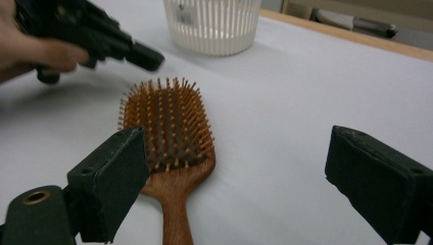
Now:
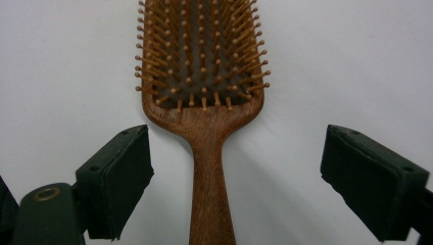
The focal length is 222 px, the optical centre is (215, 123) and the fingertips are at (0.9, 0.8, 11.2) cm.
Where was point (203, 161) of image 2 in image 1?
[170, 212]
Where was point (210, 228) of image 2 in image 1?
out of view
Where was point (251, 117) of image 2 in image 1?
[207, 174]
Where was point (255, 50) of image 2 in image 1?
[201, 125]
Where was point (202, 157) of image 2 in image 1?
[169, 209]
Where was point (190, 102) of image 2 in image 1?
[156, 166]
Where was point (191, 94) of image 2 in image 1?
[157, 162]
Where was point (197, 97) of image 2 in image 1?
[163, 163]
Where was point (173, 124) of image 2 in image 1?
[145, 187]
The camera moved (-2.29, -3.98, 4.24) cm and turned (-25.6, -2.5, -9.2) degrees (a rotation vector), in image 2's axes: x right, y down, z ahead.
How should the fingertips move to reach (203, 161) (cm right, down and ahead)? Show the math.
Same point in image 1: (170, 212)
Lens distortion: small
Corrected for the turn = (170, 212) rotated by (25.6, 2.5, 9.2) degrees = (178, 102)
Shift in y = 102 - 161 = -59 px
Pixels from centre = 102 - 123 = -21 px
Depth = (focal length · move down - pixels from centre · move ahead) / shift = (222 · (-3.98) - (-21) · 4.24) / (-59) = (-883.56 - (-89.04)) / (-59) = -794.52 / (-59) = 13.5 cm
Right of the camera = (x - centre x) · depth / focal length = (203 - 215) · 13.5 / 222 = -0.7 cm
Down from the camera = (y - centre y) · depth / focal length = (161 - 123) · 13.5 / 222 = 2.3 cm
From the fingertips = (right, down, depth) - fingertips = (-0.7, 2.3, 13.5) - (0.9, 0.8, 11.2) = (-1.6, 1.5, 2.3) cm
Would closing now pinch that exact spot? no
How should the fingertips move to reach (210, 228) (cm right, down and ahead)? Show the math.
Same point in image 1: out of view, so can't triangulate
Estimated depth ≈ 12.3 cm
Right of the camera = (x - centre x) · depth / focal length = (210 - 215) · 12.3 / 222 = -0.3 cm
Down from the camera = (y - centre y) · depth / focal length = (228 - 123) · 12.3 / 222 = 5.8 cm
From the fingertips = (right, down, depth) - fingertips = (-0.3, 5.8, 12.3) - (0.9, 0.8, 11.2) = (-1.2, 5.0, 1.1) cm
Would closing now pinch that exact spot? no
